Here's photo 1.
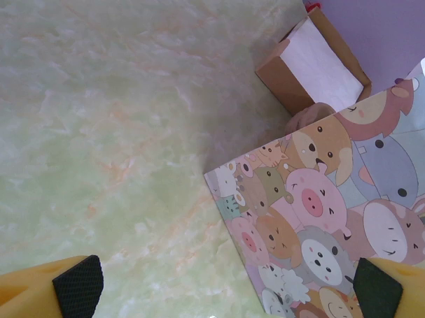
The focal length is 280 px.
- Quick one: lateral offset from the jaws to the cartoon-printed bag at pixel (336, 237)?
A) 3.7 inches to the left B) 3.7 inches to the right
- B
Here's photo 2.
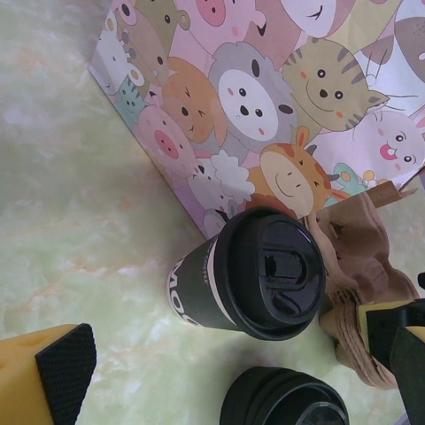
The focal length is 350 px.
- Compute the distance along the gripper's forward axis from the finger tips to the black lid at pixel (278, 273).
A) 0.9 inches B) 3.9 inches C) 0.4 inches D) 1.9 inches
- B
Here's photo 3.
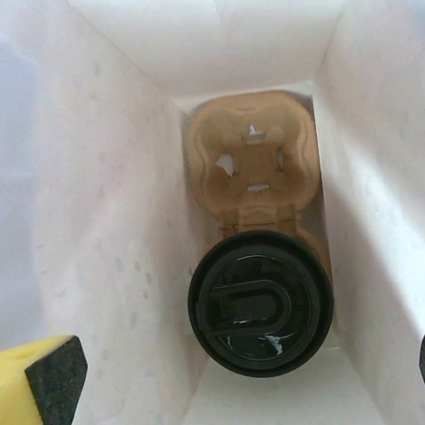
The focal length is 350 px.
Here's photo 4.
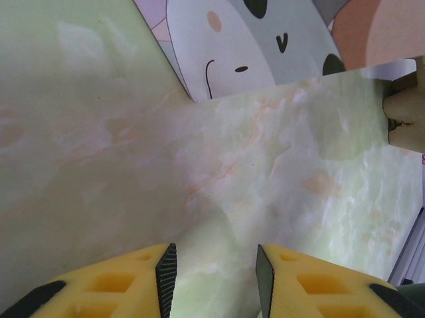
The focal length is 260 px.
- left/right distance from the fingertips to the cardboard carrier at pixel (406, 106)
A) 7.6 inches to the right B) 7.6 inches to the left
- A
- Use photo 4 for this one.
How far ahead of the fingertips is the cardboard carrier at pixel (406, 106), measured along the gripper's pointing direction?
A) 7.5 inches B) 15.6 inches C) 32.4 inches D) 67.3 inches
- A
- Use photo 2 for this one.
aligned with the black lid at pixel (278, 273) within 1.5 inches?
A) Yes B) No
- B
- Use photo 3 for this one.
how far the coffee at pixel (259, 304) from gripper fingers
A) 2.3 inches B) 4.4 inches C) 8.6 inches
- B
